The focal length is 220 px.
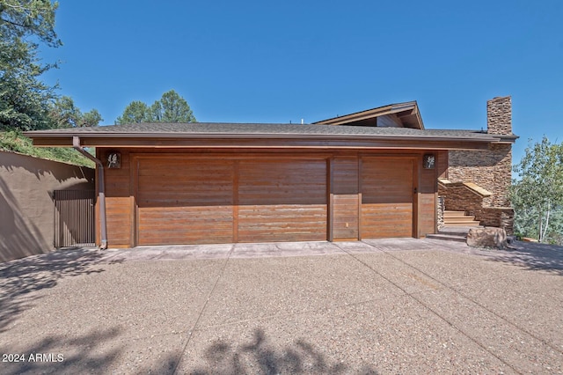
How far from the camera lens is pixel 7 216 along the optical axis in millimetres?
4422

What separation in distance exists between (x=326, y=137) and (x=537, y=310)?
13.8 ft

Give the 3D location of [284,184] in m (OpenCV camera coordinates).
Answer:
(0.08, -0.08, 6.00)

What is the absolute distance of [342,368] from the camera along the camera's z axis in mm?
1719

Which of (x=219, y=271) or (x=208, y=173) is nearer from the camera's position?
(x=219, y=271)

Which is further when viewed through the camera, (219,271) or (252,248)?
(252,248)

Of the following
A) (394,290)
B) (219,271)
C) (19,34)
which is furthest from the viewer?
(19,34)

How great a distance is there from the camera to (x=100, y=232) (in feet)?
17.8

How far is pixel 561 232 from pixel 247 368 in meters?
18.3

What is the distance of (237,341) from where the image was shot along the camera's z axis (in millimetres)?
2059

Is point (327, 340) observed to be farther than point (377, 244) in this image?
No

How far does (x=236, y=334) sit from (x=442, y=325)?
2163 millimetres

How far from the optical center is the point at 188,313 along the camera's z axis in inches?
100

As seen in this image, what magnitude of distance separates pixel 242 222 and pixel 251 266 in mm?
1872

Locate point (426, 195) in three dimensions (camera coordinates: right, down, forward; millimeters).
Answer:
(4144, 239, 6230)

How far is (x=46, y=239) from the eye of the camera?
204 inches

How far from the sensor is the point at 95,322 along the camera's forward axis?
7.75 ft

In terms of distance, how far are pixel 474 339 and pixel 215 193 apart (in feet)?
17.6

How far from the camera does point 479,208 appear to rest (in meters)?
7.98

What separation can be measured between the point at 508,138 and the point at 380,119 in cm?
553

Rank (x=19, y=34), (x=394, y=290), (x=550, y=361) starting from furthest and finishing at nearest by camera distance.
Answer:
(x=19, y=34) → (x=394, y=290) → (x=550, y=361)

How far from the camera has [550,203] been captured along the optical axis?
30.7 ft

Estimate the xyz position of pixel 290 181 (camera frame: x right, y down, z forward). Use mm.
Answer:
(255, -158, 6016)
